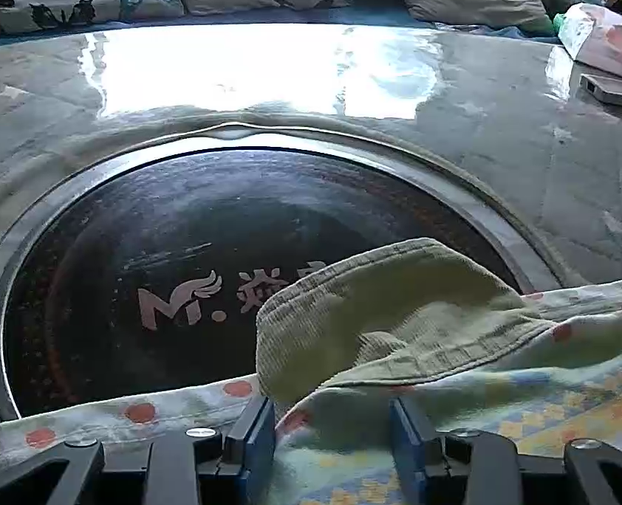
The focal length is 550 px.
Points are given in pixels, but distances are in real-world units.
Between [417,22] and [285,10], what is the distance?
1.470 ft

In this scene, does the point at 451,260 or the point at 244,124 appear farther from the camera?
the point at 244,124

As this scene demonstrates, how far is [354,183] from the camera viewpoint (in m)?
0.290

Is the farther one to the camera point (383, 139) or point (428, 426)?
point (383, 139)

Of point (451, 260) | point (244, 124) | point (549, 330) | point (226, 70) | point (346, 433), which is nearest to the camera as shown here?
point (346, 433)

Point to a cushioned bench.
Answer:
(378, 15)

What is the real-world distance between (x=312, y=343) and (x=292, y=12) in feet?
5.333

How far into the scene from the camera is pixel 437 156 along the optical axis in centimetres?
32.0

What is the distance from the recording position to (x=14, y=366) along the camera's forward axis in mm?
179

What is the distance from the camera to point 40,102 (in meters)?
0.328

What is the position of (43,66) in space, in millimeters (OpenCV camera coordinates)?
(-208, -146, 376)

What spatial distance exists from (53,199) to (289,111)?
15.9 cm

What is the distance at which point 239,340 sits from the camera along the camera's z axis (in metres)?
0.202

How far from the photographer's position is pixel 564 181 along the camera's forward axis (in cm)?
32.1

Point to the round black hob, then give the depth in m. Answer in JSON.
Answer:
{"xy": [152, 261], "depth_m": 0.228}

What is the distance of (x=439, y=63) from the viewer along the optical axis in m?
0.457

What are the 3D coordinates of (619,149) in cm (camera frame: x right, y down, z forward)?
(24.4, -8.5, 38.4)

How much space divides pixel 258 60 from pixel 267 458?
0.347 m

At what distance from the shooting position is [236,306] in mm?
215
